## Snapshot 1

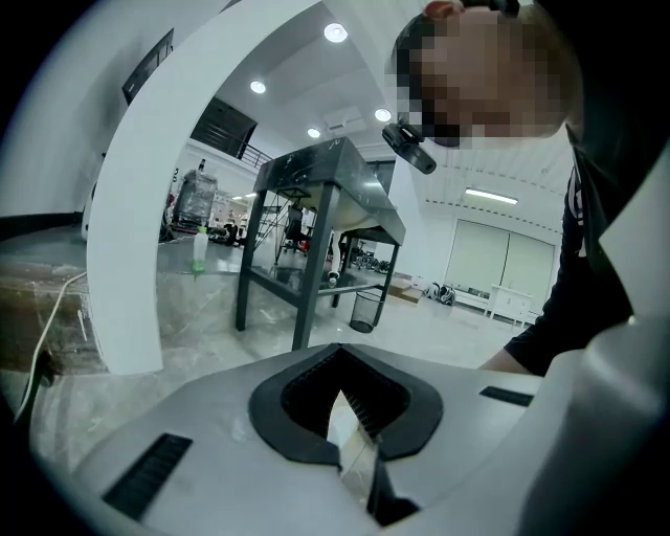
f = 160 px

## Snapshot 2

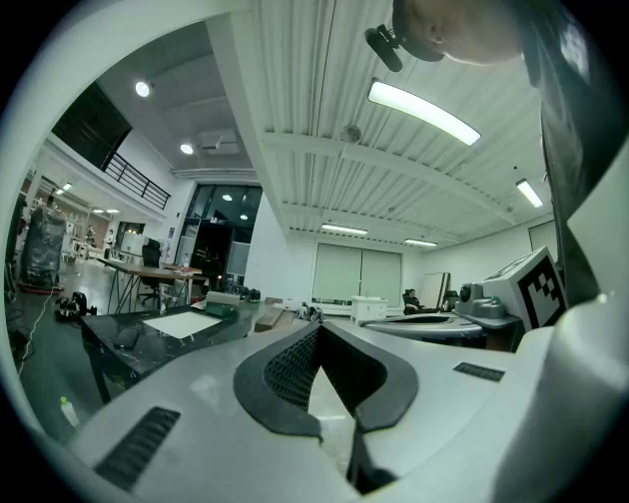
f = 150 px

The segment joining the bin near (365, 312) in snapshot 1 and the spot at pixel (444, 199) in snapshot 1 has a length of 480 cm.
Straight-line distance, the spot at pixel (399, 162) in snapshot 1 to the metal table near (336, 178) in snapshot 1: 627 cm.
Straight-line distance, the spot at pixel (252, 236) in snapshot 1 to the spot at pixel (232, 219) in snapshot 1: 539 cm.
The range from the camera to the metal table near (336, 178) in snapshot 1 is 42 cm.
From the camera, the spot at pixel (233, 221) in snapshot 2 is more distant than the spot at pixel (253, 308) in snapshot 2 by 170 cm.
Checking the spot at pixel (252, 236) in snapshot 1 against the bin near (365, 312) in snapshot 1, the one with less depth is the spot at pixel (252, 236) in snapshot 1.
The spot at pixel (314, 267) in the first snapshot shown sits 46 cm from the camera.
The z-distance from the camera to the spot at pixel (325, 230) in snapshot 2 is 521 cm.
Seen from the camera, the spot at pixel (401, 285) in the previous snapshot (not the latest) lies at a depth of 347 cm.
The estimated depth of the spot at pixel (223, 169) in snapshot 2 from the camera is 504 cm.
